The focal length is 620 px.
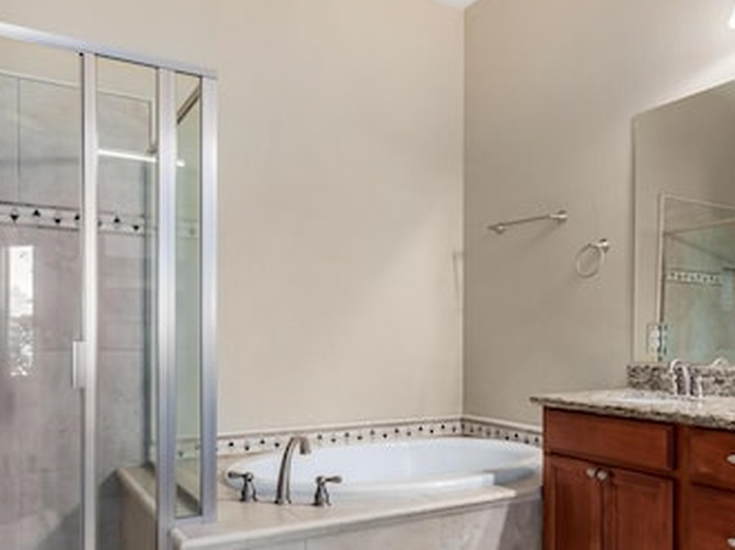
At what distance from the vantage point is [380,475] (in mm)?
2941

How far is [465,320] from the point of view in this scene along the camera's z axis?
3381 mm

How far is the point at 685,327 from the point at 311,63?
204 centimetres

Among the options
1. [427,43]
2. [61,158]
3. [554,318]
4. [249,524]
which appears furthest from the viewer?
[427,43]

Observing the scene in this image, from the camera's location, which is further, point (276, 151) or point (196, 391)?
point (276, 151)

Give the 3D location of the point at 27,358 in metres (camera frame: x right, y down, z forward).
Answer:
(-1.17, 0.30, 2.19)

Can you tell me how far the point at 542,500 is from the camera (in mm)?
2156

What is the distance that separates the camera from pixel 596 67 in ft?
9.08

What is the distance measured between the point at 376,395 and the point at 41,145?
179 cm

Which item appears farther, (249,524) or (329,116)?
(329,116)

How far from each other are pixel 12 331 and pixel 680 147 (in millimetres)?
2533

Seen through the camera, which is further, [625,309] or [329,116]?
[329,116]

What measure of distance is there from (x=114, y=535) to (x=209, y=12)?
7.18 feet

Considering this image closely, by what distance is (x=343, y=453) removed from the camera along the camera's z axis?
2872 mm

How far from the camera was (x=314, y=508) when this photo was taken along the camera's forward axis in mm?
1957

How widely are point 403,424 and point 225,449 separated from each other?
930 millimetres

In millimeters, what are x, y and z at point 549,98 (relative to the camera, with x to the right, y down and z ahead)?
(857, -808, 2977)

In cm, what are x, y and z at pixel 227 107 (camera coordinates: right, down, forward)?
(-61, -72, 286)

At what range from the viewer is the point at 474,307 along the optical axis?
3.33 m

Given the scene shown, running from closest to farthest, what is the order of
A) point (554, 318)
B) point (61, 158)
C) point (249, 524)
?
point (249, 524), point (61, 158), point (554, 318)

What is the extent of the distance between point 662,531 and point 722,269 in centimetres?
102

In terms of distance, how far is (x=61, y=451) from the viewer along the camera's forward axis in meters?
2.00

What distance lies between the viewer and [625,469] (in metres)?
1.85
